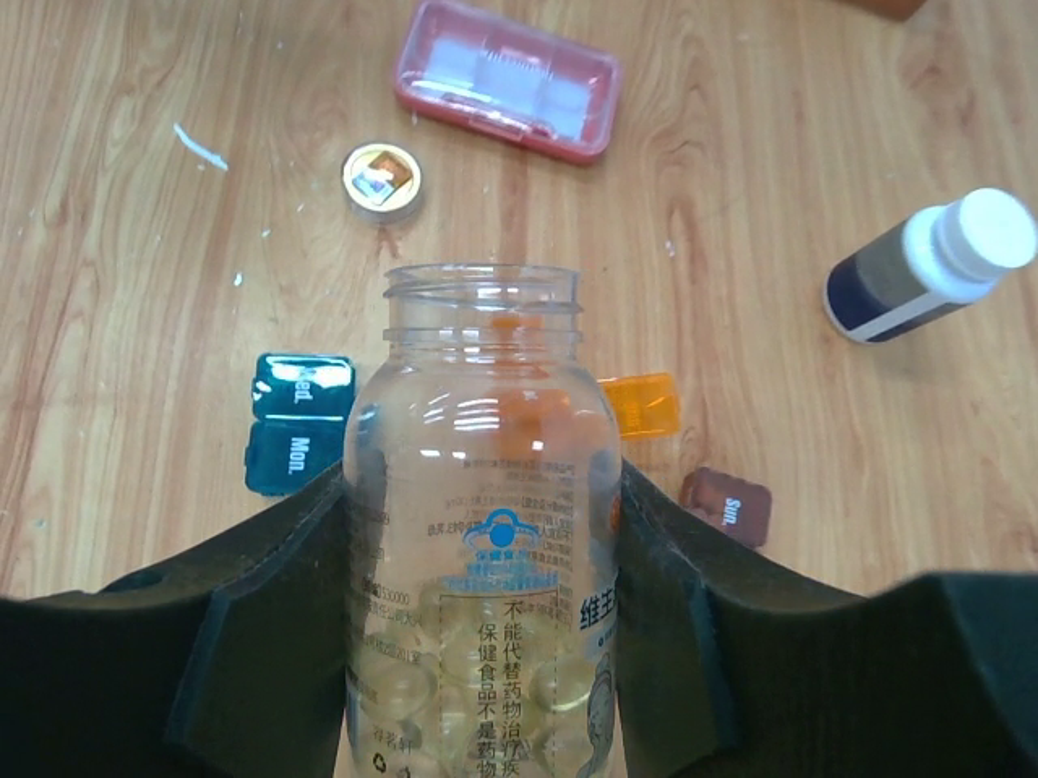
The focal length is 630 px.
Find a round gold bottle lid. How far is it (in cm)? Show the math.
Pixel: (380, 170)
Endpoints: (343, 182), (420, 182)
Size in pixels = 420 - 343 = 77 px
Physical size ≈ 3.7 cm
Distance = focal length * physical size / size in pixels = 630 * 3.7 / 77 = 30.3 cm
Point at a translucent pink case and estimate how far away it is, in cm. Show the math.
Pixel: (480, 72)
Endpoints: (404, 46), (614, 113)
Size in pixels = sqrt((614 - 404)^2 + (113 - 46)^2) = 220 px
Physical size ≈ 11.4 cm
Distance = focal length * physical size / size in pixels = 630 * 11.4 / 220 = 32.6 cm
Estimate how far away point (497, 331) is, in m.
0.102
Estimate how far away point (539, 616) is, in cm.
9.7
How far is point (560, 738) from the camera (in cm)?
9.9
